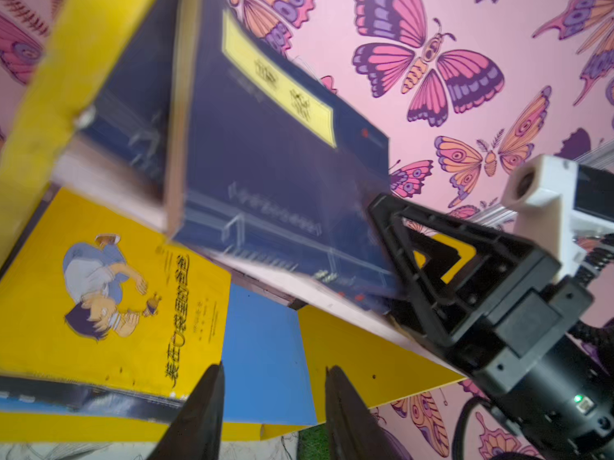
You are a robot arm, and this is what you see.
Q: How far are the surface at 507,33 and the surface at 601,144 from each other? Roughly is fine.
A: about 0.43 m
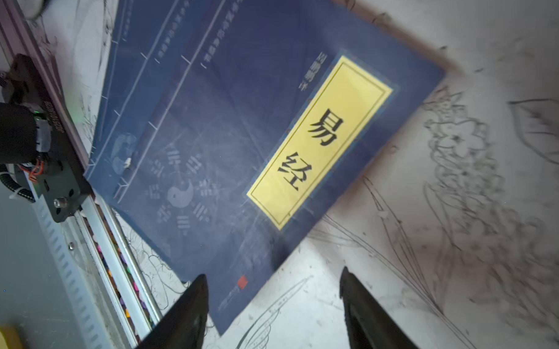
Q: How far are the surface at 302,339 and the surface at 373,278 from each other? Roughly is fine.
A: about 0.07 m
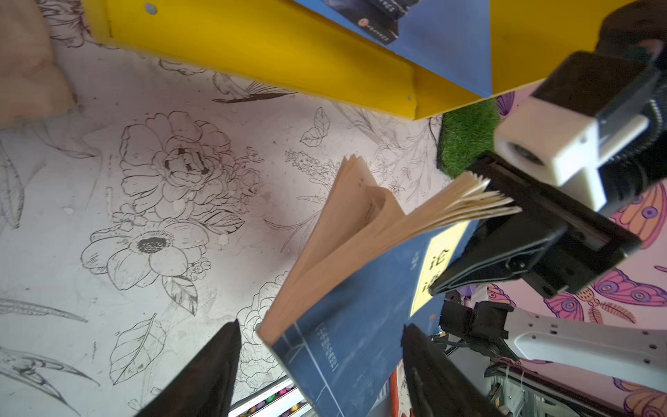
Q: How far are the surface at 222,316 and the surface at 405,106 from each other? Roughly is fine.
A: about 0.46 m
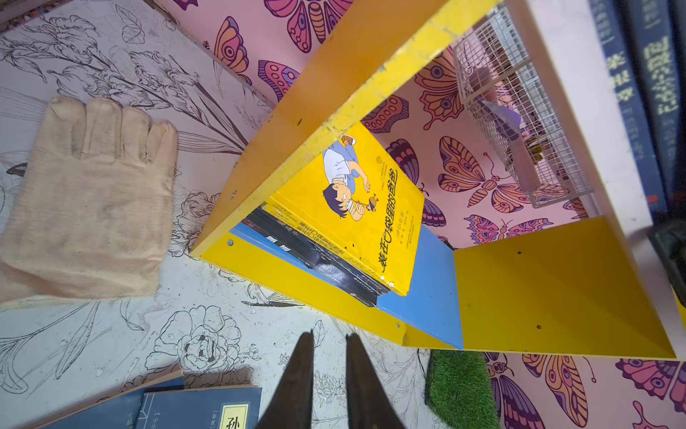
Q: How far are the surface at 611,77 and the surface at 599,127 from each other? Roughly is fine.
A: about 0.02 m
